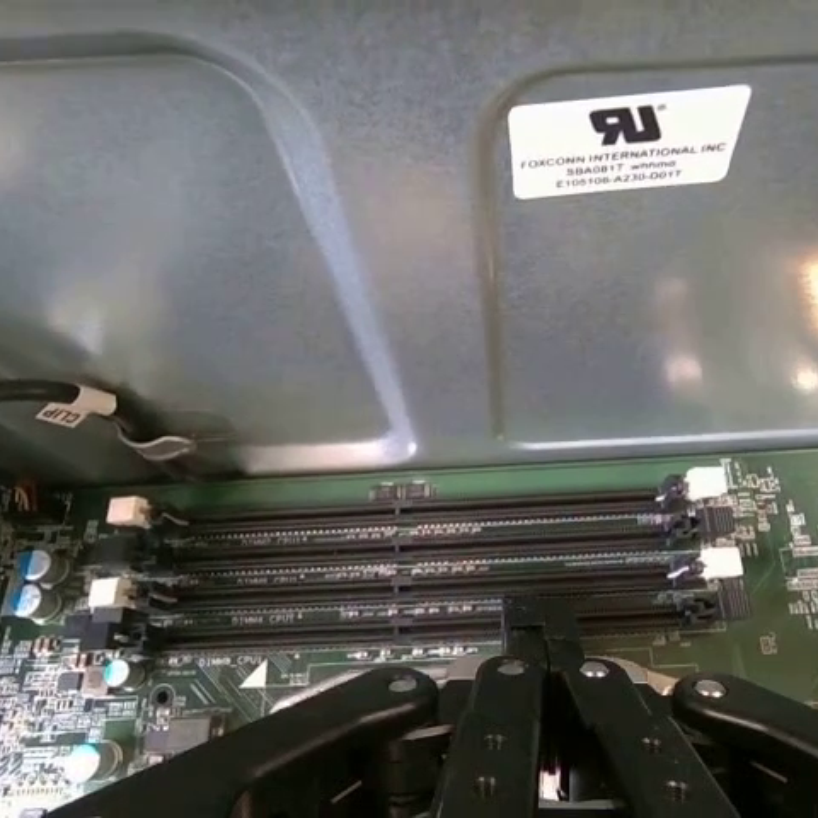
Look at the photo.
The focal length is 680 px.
A ruler laid along the white label at pixel column 641, row 140 would read about 30 millimetres.
